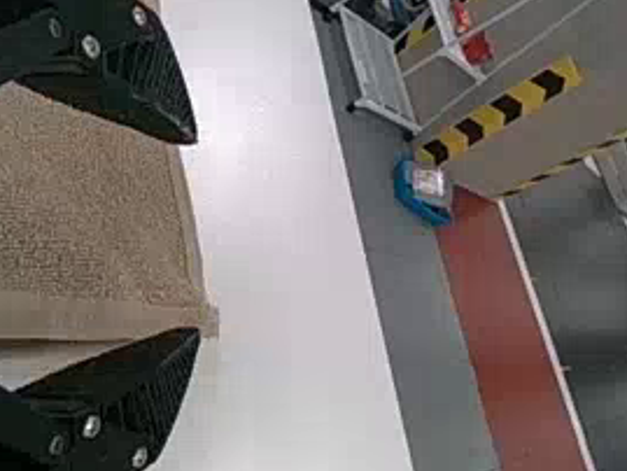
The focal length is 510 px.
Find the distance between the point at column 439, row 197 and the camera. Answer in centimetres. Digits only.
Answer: 210.3
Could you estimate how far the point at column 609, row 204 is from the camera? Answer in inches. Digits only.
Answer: 215.2
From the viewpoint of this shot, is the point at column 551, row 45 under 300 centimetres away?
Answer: Yes
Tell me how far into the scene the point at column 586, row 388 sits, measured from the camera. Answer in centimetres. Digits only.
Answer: 277.2
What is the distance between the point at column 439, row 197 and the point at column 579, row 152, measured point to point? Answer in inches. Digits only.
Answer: 36.7
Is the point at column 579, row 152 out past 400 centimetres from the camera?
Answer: No
